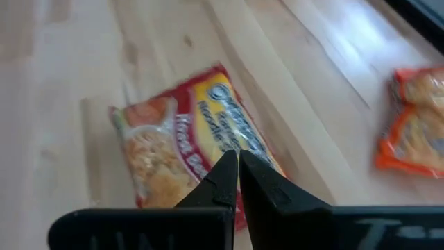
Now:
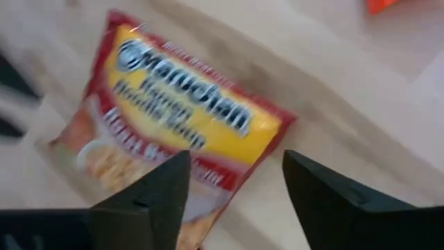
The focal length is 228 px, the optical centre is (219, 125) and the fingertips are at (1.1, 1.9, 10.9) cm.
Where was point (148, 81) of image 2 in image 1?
[223, 114]
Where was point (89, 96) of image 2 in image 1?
[165, 97]
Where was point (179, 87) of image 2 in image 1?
[242, 130]
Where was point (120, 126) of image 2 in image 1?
[183, 128]
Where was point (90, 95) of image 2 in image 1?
[168, 97]
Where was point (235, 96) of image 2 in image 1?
[274, 160]
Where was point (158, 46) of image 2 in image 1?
[237, 98]
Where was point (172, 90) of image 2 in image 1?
[236, 129]
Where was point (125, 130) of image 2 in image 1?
[186, 133]
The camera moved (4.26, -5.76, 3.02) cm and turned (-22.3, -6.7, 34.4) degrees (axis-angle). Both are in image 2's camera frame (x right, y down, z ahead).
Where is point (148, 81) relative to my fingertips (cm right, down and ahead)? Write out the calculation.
Same point in image 1: (223, 114)
Lens distortion: small
Without the rotation = (223, 114) rotated by (22.3, 6.7, -34.4) degrees = (214, 15)
Shift in x = 214 − 148 = 66 px
Pixels from centre = 214 − 219 = -5 px
Depth = (focal length × move right − pixels from centre × move ahead) ÷ shift = (228 × 4.26 − (-5) × 3.02) ÷ 66 = (971.28 − (-15.1)) ÷ 66 = 986.38 ÷ 66 = 14.9 cm
Right of the camera = (x − centre x) × depth ÷ focal length = (148 − 219) × 14.9 ÷ 228 = -4.6 cm
Down from the camera = (y − centre y) × depth ÷ focal length = (81 − 125) × 14.9 ÷ 228 = -2.9 cm
From the fingertips = (right, down, depth) − fingertips = (-4.6, -2.9, 14.9) − (1.1, 1.9, 10.9) = (-5.7, -4.8, 4.0) cm
If I closed now, would that point be between the fingertips? no
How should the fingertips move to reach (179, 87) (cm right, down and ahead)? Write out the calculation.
Same point in image 1: (242, 130)
Lens distortion: small
Without the rotation = (242, 130) rotated by (22.3, 6.7, -34.4) degrees = (242, 18)
Shift in y = 18 − 87 = -69 px
Pixels from centre = 18 − 125 = -107 px
Depth = (focal length × move down − pixels from centre × move ahead) ÷ shift = (228 × (-5.76) − (-107) × 3.02) ÷ (-69) = (-1313.28 − (-323.14)) ÷ (-69) = -990.14 ÷ (-69) = 14.3 cm
Right of the camera = (x − centre x) × depth ÷ focal length = (179 − 219) × 14.3 ÷ 228 = -2.5 cm
Down from the camera = (y − centre y) × depth ÷ focal length = (87 − 125) × 14.3 ÷ 228 = -2.4 cm
From the fingertips = (right, down, depth) − fingertips = (-2.5, -2.4, 14.3) − (1.1, 1.9, 10.9) = (-3.6, -4.3, 3.4) cm
If I closed now, would that point be between the fingertips? no
